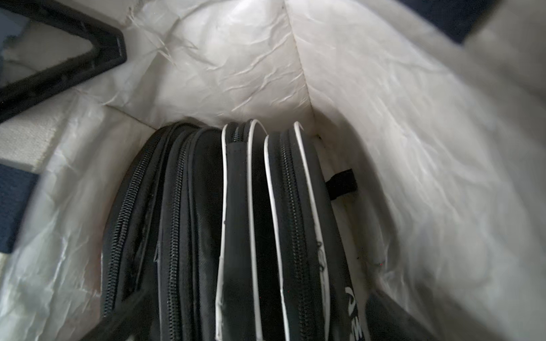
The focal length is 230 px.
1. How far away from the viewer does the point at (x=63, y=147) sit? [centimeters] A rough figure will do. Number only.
12
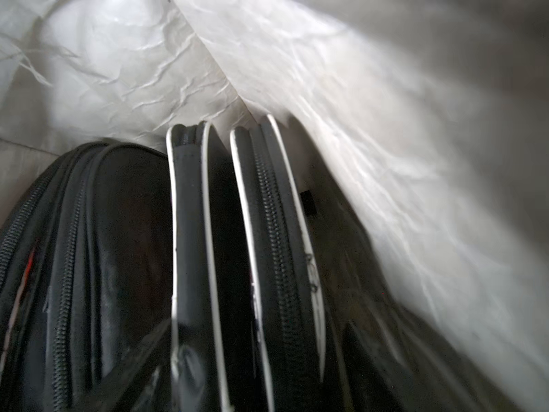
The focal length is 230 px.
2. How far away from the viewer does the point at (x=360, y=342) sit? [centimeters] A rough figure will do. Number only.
8
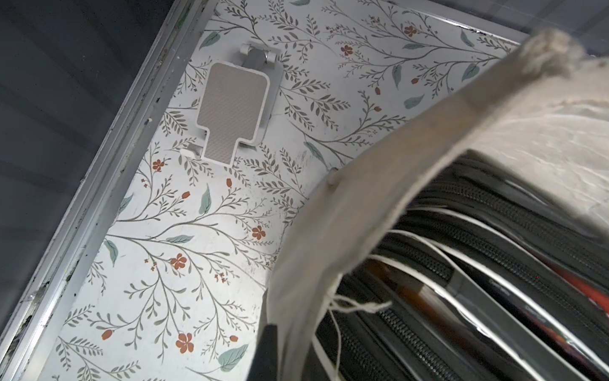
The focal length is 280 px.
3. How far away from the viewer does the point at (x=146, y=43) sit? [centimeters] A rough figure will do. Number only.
37
